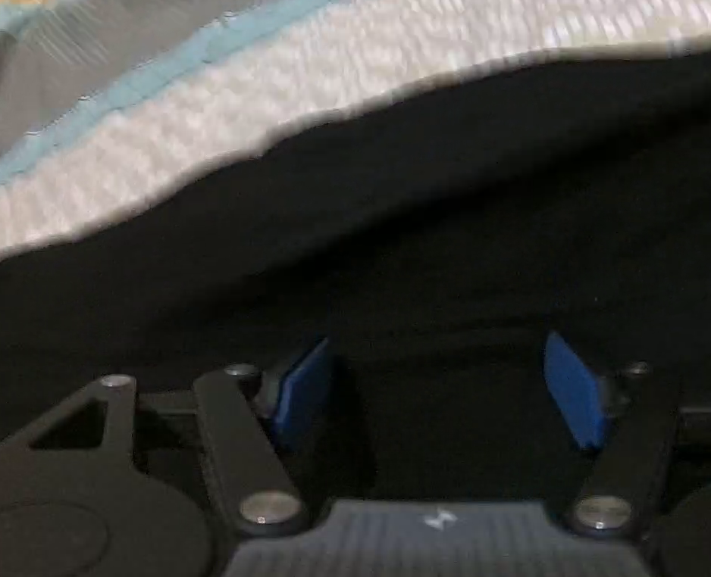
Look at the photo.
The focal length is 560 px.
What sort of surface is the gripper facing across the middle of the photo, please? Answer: Dark, black fabric
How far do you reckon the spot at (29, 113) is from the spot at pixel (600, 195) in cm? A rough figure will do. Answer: 80
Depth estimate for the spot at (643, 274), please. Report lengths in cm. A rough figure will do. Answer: 13
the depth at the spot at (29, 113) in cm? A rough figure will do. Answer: 70
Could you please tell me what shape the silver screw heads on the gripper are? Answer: Round
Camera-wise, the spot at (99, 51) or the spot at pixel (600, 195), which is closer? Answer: spot at pixel (600, 195)
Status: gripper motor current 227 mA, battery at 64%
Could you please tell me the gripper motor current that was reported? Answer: 227 mA
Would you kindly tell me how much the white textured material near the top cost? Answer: I can't tell from the photo
